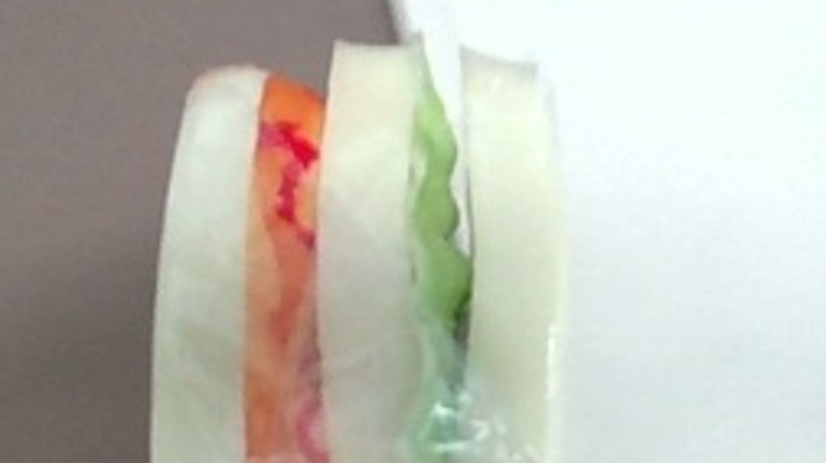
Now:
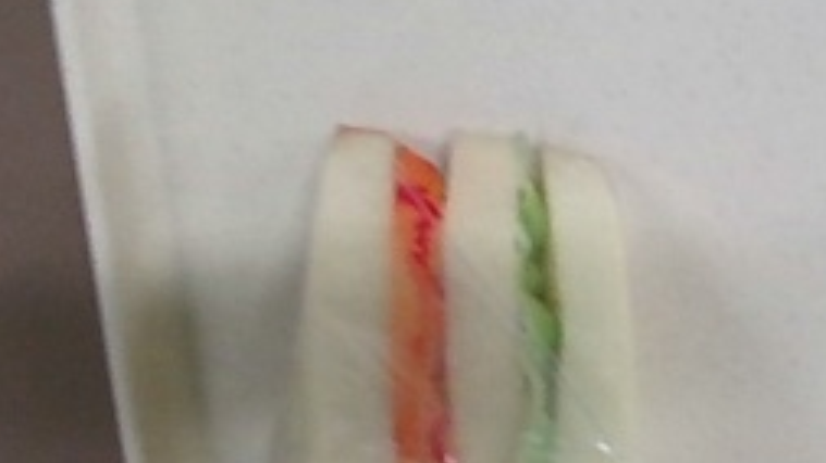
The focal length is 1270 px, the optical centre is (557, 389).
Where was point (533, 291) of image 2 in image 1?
moved
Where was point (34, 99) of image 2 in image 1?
out of view
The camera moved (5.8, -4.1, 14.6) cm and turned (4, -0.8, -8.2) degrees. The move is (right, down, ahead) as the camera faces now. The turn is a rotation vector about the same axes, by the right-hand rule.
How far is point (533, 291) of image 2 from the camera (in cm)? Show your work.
Match in image 1: it moved, so can't triangulate
Estimated depth ≈ 19.5 cm
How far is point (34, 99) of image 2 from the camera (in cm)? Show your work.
Match in image 1: out of view, so can't triangulate
Estimated depth ≈ 22.2 cm
